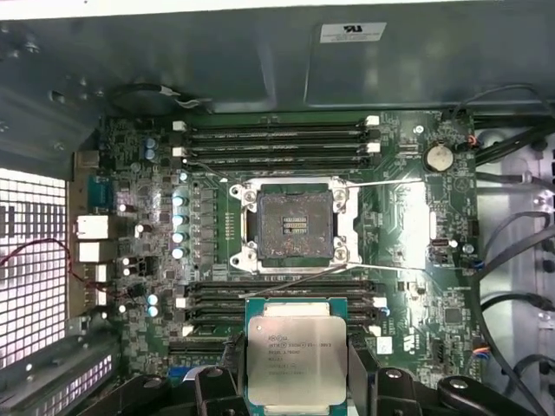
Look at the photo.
**I'm wondering whether the open cpu socket is less wide than 2.5 inches.**
no

